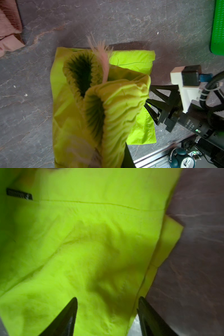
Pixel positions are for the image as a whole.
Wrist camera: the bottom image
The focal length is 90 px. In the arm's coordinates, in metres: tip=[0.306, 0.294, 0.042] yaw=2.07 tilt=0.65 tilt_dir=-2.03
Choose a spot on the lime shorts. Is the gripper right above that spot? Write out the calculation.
Lime shorts: at (75, 241)
Spot straight below the gripper: (112, 295)
Offset right in the picture: about -0.044 m
Offset up in the picture: about 0.062 m
Picture right, in the arm's axes = (cos(yaw), sin(yaw)) = (cos(2.07), sin(2.07)) = (-0.479, 0.878)
Picture up, in the arm's axes = (-sin(yaw), cos(yaw)) = (-0.878, -0.479)
Move = offset right * picture right + offset up * picture up = -0.044 * (-0.479, 0.878) + 0.062 * (-0.878, -0.479) = (-0.033, -0.068) m
New position = tip + move = (0.306, 0.294) + (-0.033, -0.068) = (0.273, 0.226) m
Length of the move = sqrt((-0.033)^2 + (-0.068)^2) = 0.076 m
Lined up (within 0.02 m)? 0.076 >= 0.02, so no
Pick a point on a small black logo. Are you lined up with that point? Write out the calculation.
Small black logo: at (19, 194)
Spot straight below the gripper: (112, 295)
Offset right in the picture: about -0.147 m
Offset up in the picture: about 0.137 m
Picture right, in the arm's axes = (cos(yaw), sin(yaw)) = (cos(2.07), sin(2.07)) = (-0.479, 0.878)
Picture up, in the arm's axes = (-sin(yaw), cos(yaw)) = (-0.878, -0.479)
Move = offset right * picture right + offset up * picture up = -0.147 * (-0.479, 0.878) + 0.137 * (-0.878, -0.479) = (-0.050, -0.195) m
New position = tip + move = (0.306, 0.294) + (-0.050, -0.195) = (0.256, 0.099) m
Length of the move = sqrt((-0.050)^2 + (-0.195)^2) = 0.201 m
Lined up (within 0.02 m)? 0.201 >= 0.02, so no
